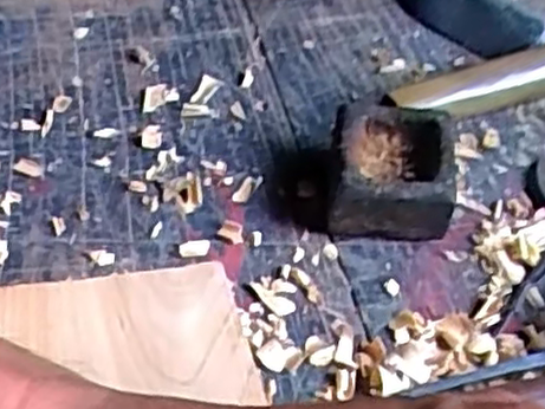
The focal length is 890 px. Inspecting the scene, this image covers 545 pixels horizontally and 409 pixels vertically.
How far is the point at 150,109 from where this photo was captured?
15.27 inches

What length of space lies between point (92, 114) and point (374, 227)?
133 mm

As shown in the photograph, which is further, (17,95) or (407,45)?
(407,45)

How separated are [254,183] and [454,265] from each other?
8.6 centimetres

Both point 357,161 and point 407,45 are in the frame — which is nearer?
point 357,161

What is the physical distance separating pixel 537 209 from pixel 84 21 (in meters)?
0.227

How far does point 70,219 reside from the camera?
343 mm

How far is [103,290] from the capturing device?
25.2cm

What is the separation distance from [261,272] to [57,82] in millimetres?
137

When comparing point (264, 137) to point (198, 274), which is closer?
point (198, 274)

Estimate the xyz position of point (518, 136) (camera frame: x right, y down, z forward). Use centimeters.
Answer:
(10.5, -2.9, 38.6)

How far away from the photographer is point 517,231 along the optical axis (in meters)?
0.349

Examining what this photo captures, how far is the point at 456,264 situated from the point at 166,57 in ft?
0.545

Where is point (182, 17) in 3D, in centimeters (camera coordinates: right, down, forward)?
(-4.4, -9.1, 43.3)

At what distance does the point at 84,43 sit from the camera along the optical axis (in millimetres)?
416

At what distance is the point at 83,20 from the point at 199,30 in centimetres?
5.6

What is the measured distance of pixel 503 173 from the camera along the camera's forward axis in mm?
374

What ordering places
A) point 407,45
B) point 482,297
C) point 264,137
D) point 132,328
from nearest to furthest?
point 132,328 → point 482,297 → point 264,137 → point 407,45

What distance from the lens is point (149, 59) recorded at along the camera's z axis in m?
0.407

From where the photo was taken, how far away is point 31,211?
0.345m

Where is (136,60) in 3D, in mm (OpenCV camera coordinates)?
(-62, -66, 407)

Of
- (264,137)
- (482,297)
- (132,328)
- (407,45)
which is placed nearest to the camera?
(132,328)

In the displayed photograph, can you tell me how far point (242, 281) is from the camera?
1.083 feet
